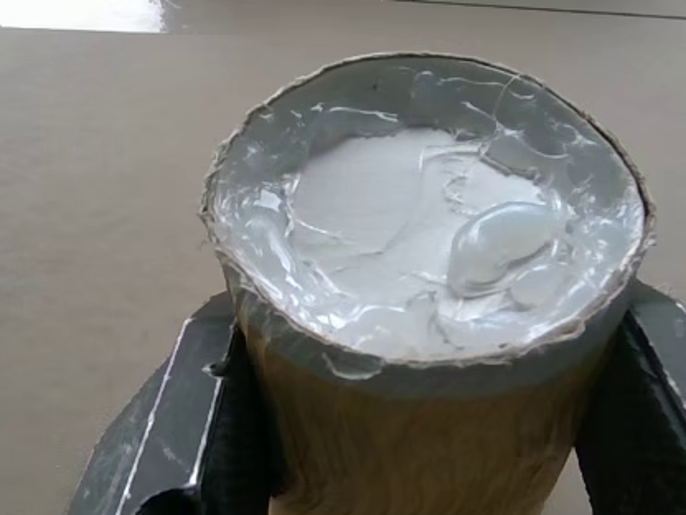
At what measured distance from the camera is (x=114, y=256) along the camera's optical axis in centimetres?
15.1

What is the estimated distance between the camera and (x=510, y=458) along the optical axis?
73 mm

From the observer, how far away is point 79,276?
147 millimetres

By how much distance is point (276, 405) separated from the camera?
0.074 meters

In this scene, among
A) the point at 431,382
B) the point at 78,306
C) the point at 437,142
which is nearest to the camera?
the point at 431,382

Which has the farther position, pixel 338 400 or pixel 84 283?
pixel 84 283

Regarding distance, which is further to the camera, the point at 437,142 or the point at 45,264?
the point at 45,264

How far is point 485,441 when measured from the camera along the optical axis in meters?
0.069

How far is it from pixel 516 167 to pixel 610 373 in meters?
0.027

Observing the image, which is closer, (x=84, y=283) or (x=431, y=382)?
(x=431, y=382)

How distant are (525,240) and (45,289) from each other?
0.113 m

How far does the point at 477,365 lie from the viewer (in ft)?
0.203

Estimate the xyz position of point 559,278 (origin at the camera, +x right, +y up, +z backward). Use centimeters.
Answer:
(2.3, -0.2, -7.0)

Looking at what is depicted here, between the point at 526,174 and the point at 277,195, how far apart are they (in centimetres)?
3.1

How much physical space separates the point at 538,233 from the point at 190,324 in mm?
41

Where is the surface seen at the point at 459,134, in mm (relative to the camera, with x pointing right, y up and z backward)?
(15, 16, -84)

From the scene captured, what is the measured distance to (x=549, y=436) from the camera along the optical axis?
0.075 m

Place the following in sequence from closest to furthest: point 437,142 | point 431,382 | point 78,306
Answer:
point 431,382
point 437,142
point 78,306

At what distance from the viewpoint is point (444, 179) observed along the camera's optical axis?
0.264 ft

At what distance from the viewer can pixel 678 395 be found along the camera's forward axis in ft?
0.210

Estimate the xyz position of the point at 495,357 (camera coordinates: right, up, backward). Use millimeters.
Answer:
(15, -9, -63)

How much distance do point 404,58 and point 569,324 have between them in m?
0.042
